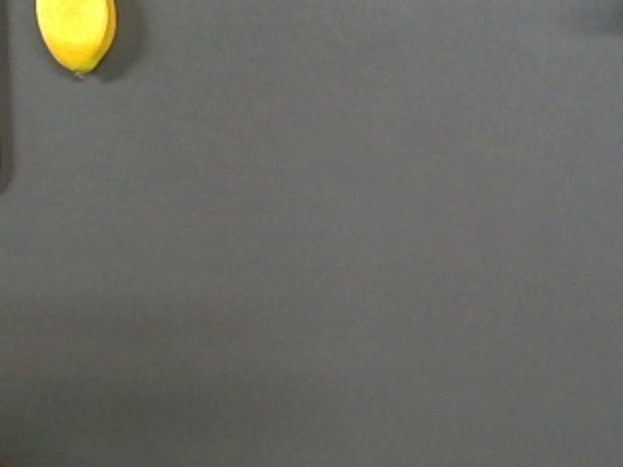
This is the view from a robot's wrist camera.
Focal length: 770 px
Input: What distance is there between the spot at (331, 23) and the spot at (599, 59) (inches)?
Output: approximately 8.5 in
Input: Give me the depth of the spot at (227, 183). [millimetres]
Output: approximately 633 mm
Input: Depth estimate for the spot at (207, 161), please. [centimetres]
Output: approximately 63.0 cm
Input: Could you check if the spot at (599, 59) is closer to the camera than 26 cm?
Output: no
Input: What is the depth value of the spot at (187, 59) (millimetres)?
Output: approximately 614 mm
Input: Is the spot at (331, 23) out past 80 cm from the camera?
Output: no
